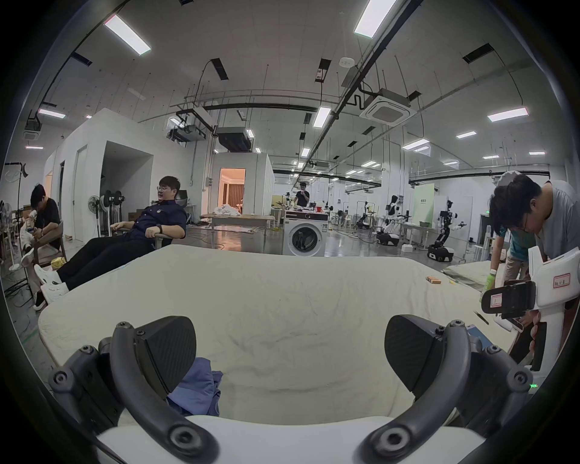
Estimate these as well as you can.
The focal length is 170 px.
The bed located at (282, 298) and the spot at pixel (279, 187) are 8.276 m apart.
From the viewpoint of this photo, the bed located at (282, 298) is 0.616 m away.
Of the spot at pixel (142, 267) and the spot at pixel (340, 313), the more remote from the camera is the spot at pixel (142, 267).
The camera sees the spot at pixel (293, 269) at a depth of 0.929 m.
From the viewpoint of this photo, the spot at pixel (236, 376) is 0.263 m away.
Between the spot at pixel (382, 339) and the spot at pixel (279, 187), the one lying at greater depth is the spot at pixel (279, 187).
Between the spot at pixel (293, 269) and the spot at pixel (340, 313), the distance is 0.432 m.
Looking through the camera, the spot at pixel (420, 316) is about 0.466 m away.
